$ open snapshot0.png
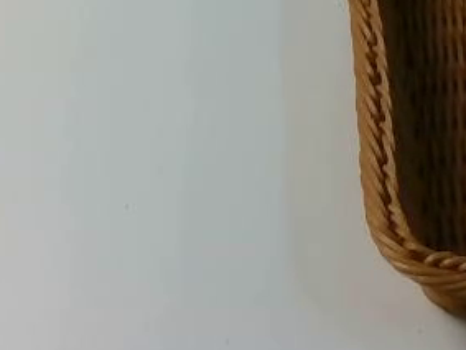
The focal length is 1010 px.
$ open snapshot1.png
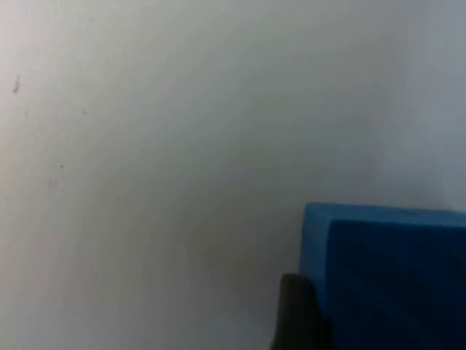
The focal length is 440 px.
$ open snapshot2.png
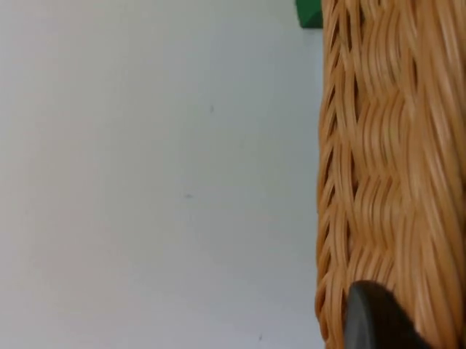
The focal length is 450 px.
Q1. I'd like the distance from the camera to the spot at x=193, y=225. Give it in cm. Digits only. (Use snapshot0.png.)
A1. 49.7

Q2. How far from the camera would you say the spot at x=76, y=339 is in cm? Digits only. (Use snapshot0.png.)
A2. 45.9

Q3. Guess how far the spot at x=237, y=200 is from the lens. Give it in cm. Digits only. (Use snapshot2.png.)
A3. 34.8

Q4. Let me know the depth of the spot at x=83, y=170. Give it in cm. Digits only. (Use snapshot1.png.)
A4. 15.9

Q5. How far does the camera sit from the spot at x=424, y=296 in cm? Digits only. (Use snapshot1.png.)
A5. 9.6

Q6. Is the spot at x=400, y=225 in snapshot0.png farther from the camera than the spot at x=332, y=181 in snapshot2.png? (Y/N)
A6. Y

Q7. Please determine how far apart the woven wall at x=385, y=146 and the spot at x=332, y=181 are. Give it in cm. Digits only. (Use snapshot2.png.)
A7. 2.4

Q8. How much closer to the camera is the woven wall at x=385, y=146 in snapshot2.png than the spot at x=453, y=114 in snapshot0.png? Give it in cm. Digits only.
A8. 39.6

